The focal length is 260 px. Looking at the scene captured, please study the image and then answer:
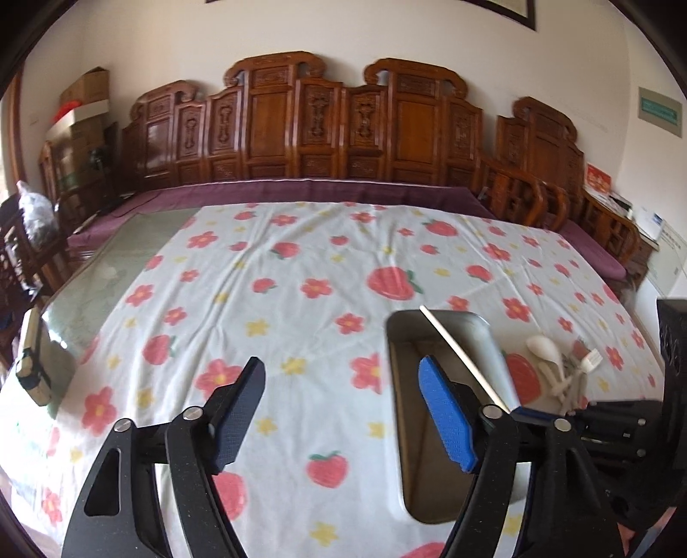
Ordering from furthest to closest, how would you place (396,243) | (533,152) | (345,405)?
(533,152) > (396,243) > (345,405)

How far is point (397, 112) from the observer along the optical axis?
101.9 centimetres

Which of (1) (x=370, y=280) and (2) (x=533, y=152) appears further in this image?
(2) (x=533, y=152)

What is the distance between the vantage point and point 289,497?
17.1 centimetres

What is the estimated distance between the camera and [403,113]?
101.9cm

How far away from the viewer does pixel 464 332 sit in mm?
285

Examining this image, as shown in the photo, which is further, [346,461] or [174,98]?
[174,98]

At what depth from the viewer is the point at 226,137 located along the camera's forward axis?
3.547 ft

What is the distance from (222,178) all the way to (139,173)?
63.8 centimetres

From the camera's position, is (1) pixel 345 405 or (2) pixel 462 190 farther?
(2) pixel 462 190

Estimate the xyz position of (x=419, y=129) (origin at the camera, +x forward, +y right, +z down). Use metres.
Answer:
(1.050, 0.365, -0.774)

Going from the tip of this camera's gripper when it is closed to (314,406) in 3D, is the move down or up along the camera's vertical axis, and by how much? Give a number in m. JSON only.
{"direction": "down", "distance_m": 0.078}

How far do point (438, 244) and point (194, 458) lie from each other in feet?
1.71

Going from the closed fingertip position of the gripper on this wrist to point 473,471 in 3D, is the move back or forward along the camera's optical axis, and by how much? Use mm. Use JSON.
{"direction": "back", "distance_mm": 71}

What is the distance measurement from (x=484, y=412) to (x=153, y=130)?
1789 mm

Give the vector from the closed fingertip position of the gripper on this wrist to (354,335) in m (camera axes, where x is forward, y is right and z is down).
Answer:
(0.186, 0.014, 0.017)

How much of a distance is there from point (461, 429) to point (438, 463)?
174mm

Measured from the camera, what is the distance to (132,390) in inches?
8.81

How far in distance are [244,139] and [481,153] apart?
117.8cm

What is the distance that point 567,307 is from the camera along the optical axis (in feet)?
1.20

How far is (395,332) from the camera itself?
286 mm

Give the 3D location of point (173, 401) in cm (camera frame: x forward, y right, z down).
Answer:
(22.6, -18.4, 11.9)

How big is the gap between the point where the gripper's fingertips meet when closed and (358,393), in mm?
145

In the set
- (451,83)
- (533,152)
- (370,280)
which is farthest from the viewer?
(533,152)

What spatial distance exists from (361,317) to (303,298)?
86 millimetres

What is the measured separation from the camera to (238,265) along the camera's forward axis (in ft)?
1.37

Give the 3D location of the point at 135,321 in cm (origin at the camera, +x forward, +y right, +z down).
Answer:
(30.5, -31.3, 4.4)
